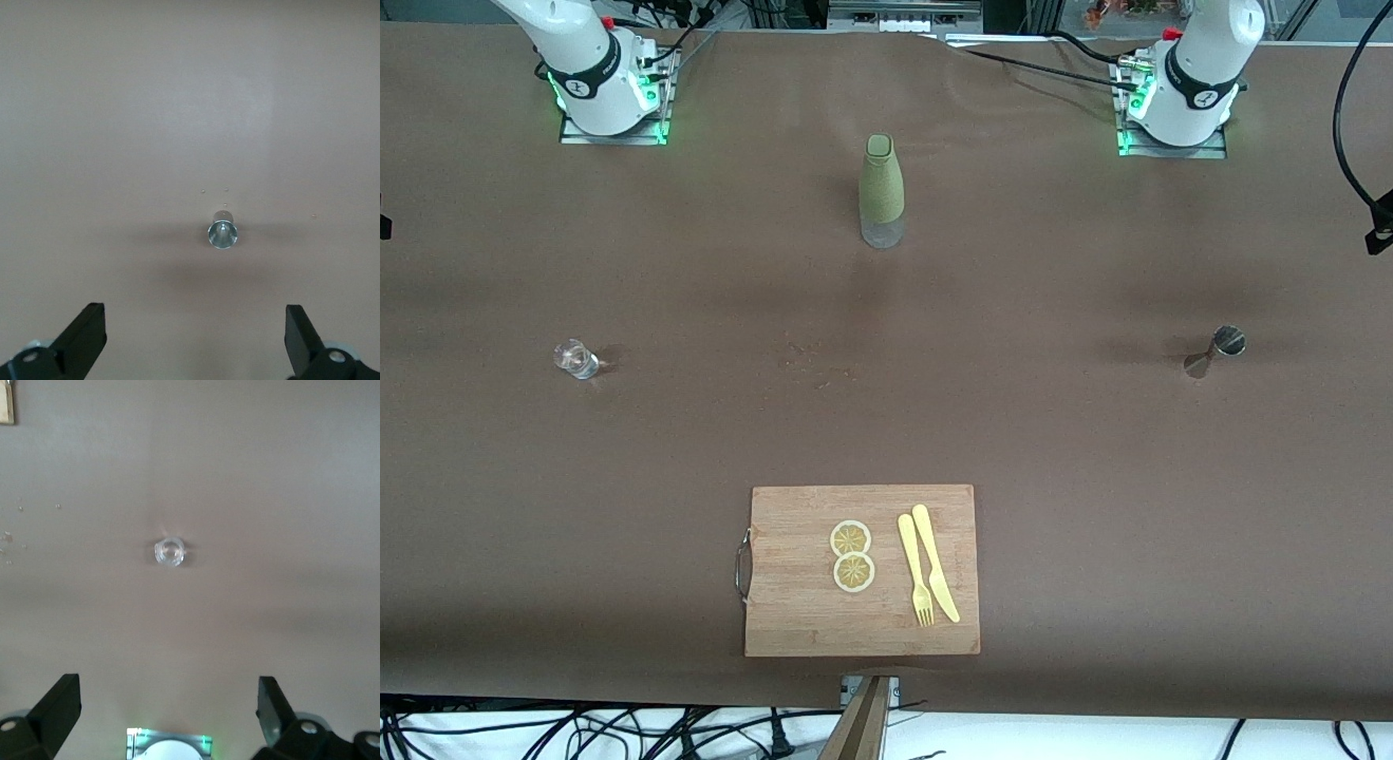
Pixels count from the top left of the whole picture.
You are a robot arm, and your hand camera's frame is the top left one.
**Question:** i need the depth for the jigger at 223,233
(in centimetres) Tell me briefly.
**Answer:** Depth: 55.0 centimetres.

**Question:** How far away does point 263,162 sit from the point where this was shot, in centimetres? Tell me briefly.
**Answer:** It's 58.9 centimetres away.

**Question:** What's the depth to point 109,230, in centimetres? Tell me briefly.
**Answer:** 63.3 centimetres from the camera.

